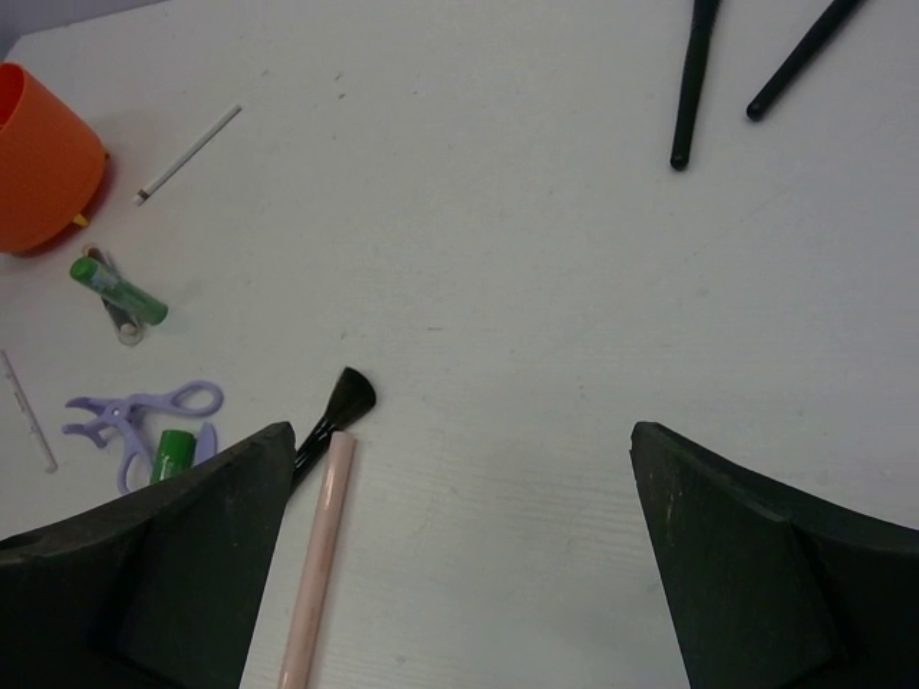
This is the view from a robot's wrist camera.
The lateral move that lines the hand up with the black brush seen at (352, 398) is 6.2cm left.
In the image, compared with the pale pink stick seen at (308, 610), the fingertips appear higher.
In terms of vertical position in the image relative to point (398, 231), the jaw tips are further down.
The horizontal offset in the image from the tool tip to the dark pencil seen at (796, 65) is 19.7cm right.
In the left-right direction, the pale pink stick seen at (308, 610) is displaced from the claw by 7.7cm left.
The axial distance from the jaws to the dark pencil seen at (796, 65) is 25.8cm.
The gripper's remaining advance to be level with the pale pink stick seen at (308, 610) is 0.8cm.
